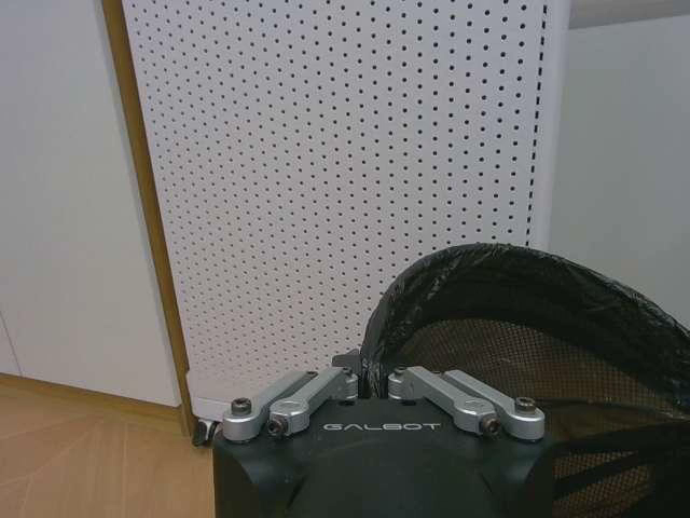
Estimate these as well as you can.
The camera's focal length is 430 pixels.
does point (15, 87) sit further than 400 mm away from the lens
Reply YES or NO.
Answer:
YES
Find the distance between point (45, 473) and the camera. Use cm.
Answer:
77.4 cm
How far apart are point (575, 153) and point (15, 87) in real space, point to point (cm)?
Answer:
97.9 cm
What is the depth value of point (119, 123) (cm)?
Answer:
67.8 cm
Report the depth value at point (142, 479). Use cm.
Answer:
75.1 cm
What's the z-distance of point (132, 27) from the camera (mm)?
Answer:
630 mm
